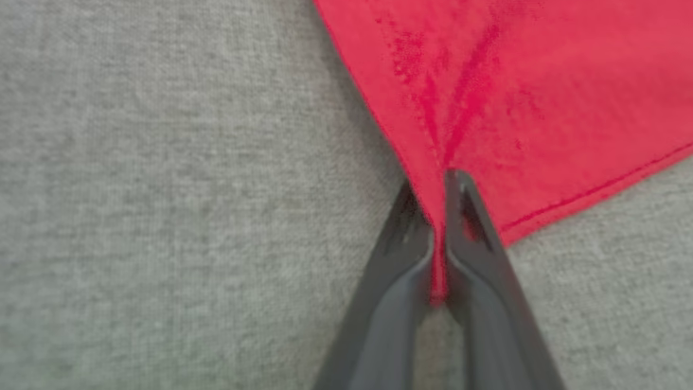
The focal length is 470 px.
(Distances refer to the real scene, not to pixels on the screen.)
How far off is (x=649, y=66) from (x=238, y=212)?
0.106m

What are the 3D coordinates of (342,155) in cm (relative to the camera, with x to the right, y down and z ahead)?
(-0.1, -0.8, 9.1)

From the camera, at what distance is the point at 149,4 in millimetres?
98

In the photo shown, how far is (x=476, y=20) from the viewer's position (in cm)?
10.9

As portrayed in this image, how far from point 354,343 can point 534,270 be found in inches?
1.66

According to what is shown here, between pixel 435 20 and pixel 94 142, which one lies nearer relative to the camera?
pixel 94 142

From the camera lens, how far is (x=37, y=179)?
83 millimetres

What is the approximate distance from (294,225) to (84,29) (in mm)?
56

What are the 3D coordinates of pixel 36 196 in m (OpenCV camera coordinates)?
(-0.050, 0.000, 0.082)

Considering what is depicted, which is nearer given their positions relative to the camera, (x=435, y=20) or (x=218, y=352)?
(x=218, y=352)

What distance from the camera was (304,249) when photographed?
0.276ft

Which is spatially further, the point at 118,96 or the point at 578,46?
the point at 578,46

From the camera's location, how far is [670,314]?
8.8 centimetres

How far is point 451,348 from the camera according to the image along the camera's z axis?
0.082 metres

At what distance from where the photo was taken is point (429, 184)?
0.090 metres

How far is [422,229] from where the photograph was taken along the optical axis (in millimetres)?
84

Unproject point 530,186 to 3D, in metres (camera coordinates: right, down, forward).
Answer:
(0.040, -0.002, 0.096)

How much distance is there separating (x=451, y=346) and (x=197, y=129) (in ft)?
0.199

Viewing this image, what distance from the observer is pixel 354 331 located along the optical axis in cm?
6.8

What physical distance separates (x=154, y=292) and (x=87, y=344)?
0.036 ft
